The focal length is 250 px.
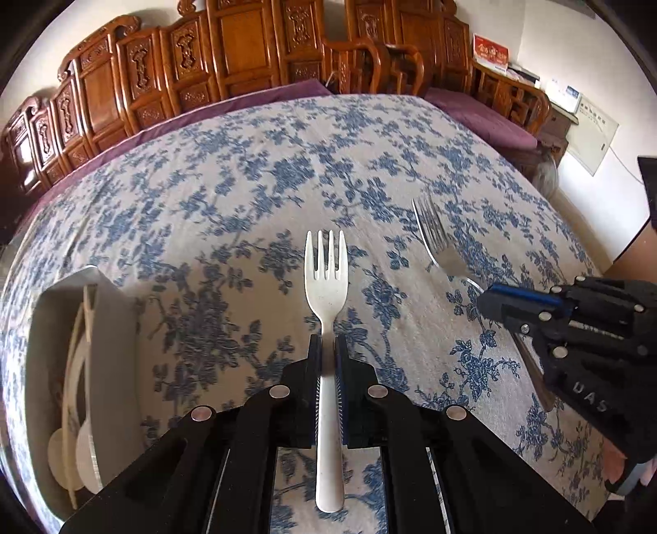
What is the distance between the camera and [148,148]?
35.2cm

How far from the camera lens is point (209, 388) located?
0.144 m

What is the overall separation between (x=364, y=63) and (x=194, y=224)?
69.4 cm

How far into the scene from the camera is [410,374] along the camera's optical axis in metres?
0.150

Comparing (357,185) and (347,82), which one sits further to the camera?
(347,82)

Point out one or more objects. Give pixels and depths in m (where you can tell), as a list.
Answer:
- white fork (327, 284): 0.148 m
- metal fork (439, 242): 0.157 m
- carved wooden panels (246, 54)
- floral tablecloth (246, 185): 0.254 m

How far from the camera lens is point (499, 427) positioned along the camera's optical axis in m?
0.123

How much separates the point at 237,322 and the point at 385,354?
104 millimetres

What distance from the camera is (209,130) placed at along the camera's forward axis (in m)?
0.357

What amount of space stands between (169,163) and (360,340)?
37.1 centimetres

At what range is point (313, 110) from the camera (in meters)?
0.378

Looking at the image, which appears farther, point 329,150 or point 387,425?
point 329,150

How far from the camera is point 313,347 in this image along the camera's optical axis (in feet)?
0.359

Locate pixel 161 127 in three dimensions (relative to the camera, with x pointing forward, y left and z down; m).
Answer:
(0.690, 0.649, -0.593)

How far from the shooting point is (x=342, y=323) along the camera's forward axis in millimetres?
170

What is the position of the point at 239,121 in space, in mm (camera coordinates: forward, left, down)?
(365, 158, -281)

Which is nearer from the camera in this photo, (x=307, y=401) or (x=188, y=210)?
(x=307, y=401)

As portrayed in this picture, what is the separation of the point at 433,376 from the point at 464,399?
29 mm
